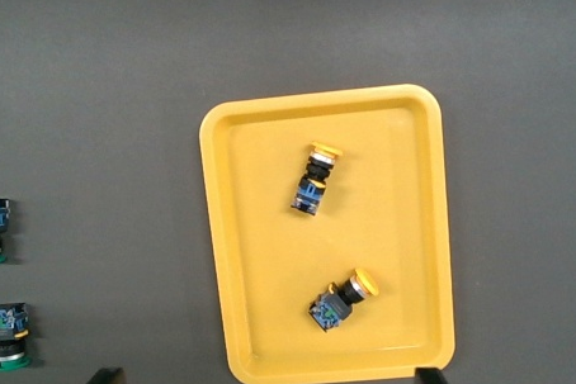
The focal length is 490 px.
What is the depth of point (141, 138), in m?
0.580
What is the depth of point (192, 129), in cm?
57.6
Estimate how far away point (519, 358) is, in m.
0.592
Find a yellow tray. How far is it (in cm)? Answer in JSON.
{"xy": [381, 219], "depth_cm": 57.8}
